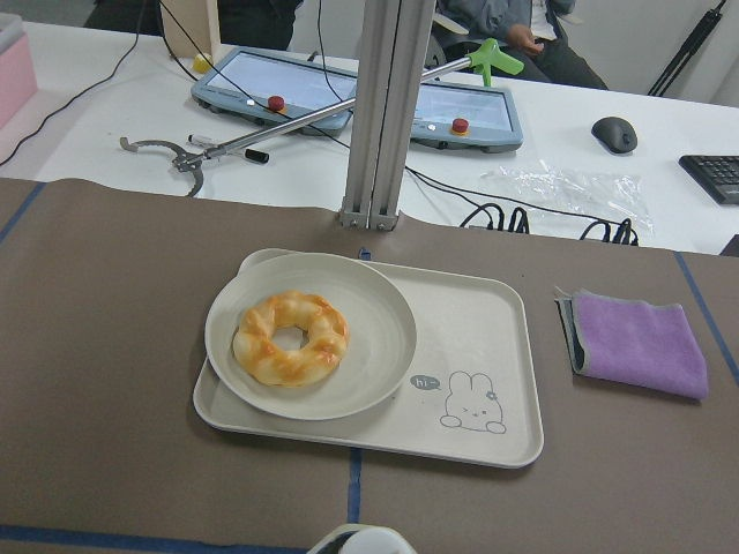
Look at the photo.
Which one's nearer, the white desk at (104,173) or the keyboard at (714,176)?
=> white desk
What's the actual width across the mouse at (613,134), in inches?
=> 3.3
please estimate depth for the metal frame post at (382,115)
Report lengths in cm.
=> 56.3
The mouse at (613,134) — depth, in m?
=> 1.010
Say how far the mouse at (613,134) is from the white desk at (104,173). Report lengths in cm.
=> 88.7
